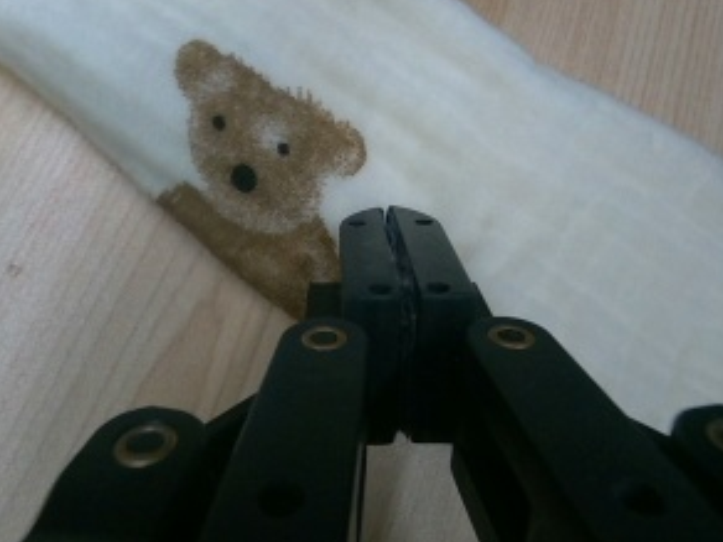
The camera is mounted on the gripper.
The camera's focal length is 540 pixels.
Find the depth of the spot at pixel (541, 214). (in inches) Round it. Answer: 4 inches
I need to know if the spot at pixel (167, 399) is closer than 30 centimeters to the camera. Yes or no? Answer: yes
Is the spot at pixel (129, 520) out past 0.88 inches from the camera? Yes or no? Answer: yes
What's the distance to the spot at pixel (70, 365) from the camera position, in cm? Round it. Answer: 10 centimeters
